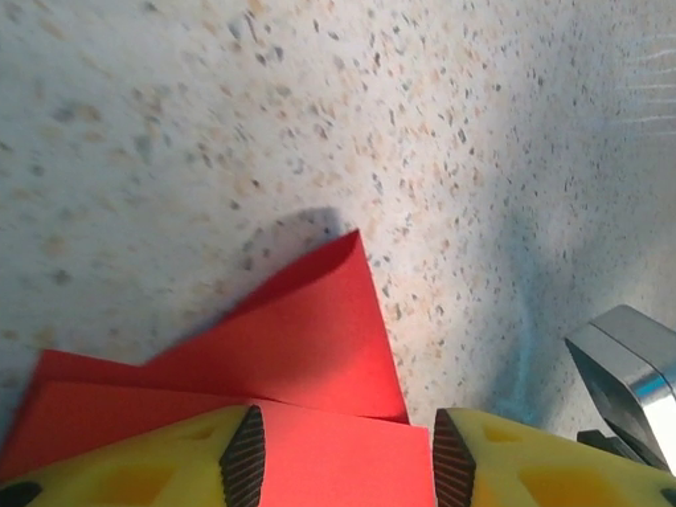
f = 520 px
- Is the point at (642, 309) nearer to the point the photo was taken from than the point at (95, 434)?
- No
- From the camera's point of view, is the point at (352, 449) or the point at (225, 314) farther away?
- The point at (352, 449)
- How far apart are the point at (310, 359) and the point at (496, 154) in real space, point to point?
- 4.0 inches
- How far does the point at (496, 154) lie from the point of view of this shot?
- 6.7 inches
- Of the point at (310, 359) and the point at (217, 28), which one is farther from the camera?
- The point at (310, 359)
